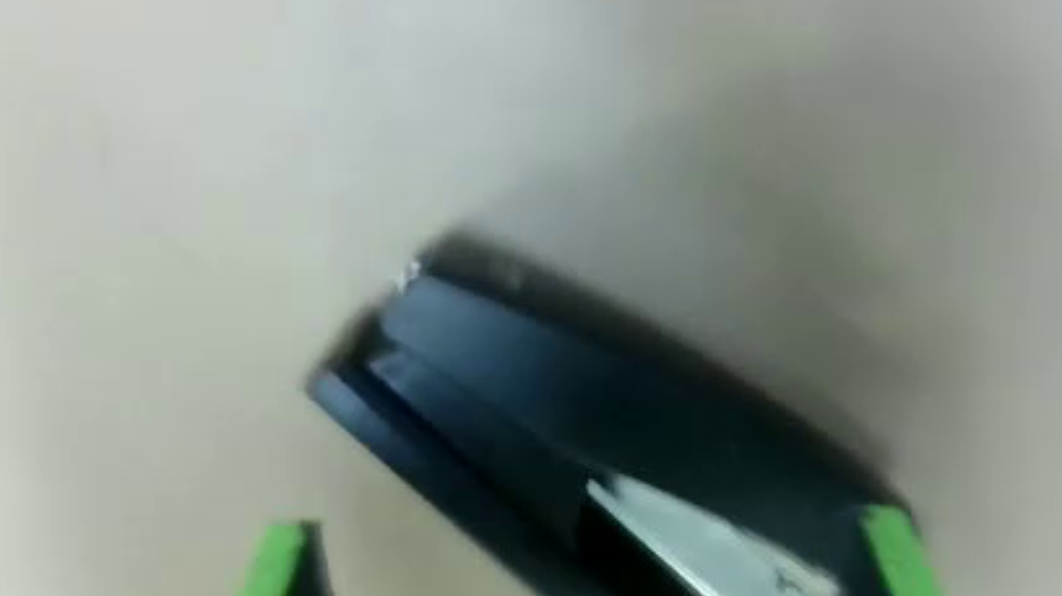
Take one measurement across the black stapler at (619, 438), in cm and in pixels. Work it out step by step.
Actual size: about 5.6 cm
Edges: (519, 573), (687, 348)
Size in pixels = sqrt((687 - 519)^2 + (573 - 348)^2) = 281 px
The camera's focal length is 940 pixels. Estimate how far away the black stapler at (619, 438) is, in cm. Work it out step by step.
Depth = focal length * actual size / size in pixels = 940 * 5.6 / 281 = 18.7 cm
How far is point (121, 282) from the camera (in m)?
0.188
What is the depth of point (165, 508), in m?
0.204
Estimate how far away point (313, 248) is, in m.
0.183
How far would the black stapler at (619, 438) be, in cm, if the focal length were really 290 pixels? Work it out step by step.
Depth = focal length * actual size / size in pixels = 290 * 5.6 / 281 = 5.8 cm
